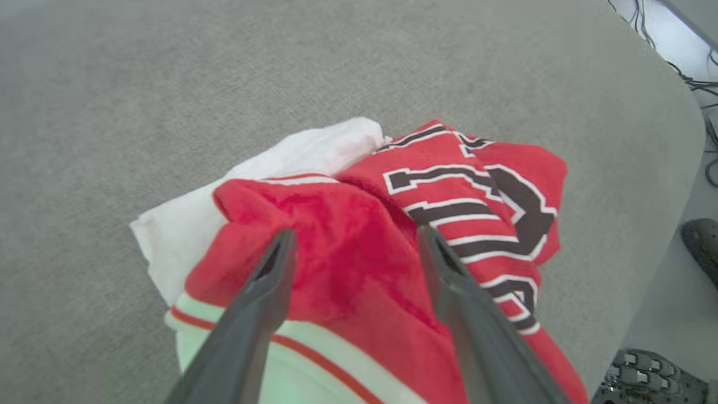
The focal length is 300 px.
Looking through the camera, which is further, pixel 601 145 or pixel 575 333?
pixel 601 145

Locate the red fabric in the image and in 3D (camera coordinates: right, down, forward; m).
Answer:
(460, 181), at (0.044, -0.009, 0.131)

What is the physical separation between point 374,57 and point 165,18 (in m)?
0.16

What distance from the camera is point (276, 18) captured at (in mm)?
230

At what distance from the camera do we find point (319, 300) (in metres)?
0.12

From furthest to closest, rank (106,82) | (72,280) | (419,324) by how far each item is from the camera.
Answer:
(106,82)
(72,280)
(419,324)

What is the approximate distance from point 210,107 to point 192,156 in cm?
3.6

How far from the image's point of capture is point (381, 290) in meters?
0.12

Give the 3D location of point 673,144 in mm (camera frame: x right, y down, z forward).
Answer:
(327, -60, 299)

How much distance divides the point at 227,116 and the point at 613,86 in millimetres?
378

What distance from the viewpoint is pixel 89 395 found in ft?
0.43

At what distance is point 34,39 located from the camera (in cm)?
19.0

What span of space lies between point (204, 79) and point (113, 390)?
17.6 centimetres

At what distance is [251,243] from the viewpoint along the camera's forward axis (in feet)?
0.35

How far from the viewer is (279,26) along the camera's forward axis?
8.95 inches

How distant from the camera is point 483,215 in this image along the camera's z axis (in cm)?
12.4

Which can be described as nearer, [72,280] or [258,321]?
[258,321]

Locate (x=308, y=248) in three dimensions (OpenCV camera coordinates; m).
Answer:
(-0.019, 0.018, 0.117)
